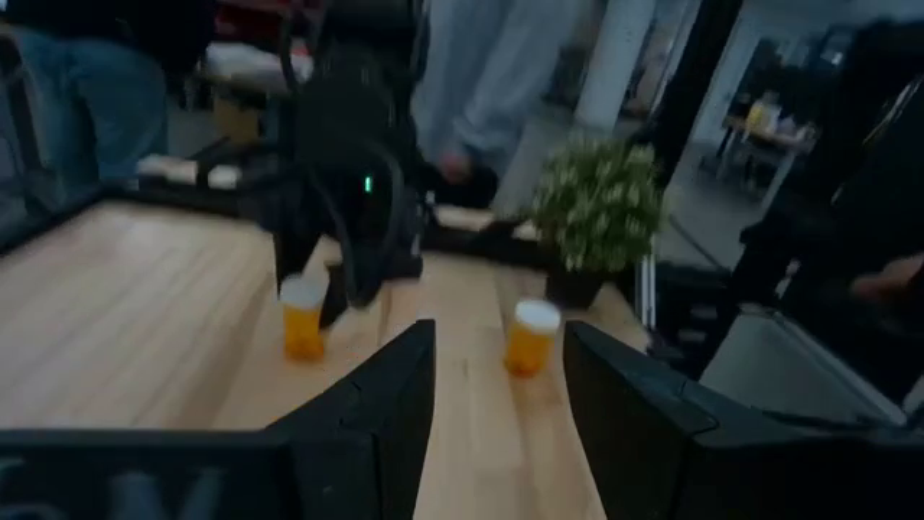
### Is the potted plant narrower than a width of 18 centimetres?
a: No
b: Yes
b: Yes

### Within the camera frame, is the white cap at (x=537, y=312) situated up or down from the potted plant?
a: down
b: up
a: down

